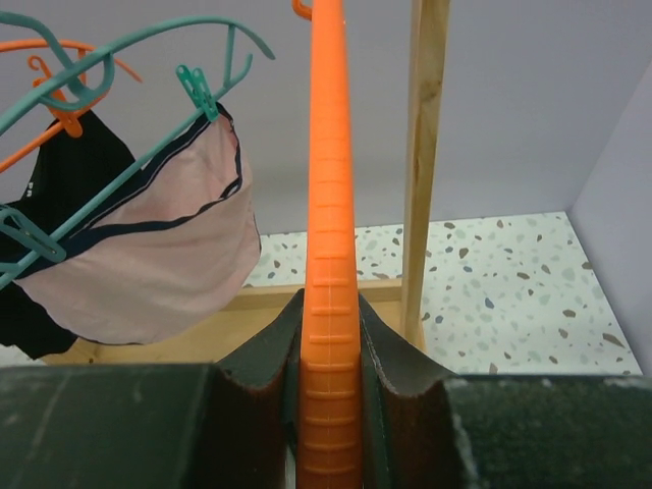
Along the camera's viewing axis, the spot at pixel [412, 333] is 51 cm out.
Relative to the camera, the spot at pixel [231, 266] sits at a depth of 50 cm.
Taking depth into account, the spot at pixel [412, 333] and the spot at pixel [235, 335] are 31 cm apart.
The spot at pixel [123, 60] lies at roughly 53 cm from the camera.
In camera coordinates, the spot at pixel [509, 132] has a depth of 62 cm.
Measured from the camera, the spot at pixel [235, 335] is 67 cm away.
